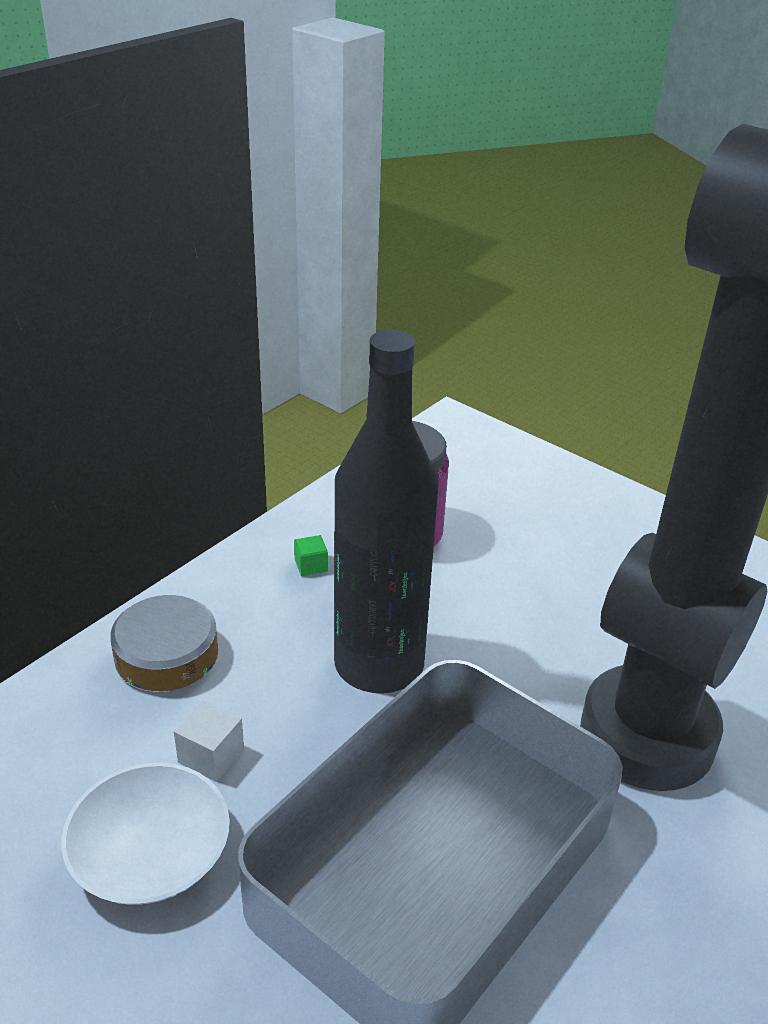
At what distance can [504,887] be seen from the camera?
71.3cm

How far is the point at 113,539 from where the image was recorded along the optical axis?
1.354 m

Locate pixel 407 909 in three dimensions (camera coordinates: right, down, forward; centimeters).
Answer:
(1.6, 26.4, 69.8)

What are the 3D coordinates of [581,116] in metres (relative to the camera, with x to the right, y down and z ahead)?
(0.808, -1.618, 4.301)

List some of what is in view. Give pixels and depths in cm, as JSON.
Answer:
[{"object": "cube", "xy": [311, 555], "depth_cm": 94.8}, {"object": "bowl", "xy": [145, 833], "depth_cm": 73.7}]

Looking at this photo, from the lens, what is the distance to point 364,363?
8.652 ft

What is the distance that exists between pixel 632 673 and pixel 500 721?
110 millimetres

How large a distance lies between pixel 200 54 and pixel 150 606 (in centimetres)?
63.4

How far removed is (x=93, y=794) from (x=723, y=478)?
474 mm

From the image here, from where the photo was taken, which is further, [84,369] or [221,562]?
[84,369]

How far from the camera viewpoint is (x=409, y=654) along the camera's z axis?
2.740 feet

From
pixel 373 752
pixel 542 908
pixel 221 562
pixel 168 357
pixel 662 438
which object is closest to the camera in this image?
pixel 542 908

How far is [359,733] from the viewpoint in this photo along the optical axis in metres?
0.742

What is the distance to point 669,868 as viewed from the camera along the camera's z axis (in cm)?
73.2

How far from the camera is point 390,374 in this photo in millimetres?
696

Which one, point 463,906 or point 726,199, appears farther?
point 463,906

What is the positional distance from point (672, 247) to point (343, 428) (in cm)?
157.1

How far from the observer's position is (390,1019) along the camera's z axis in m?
0.609
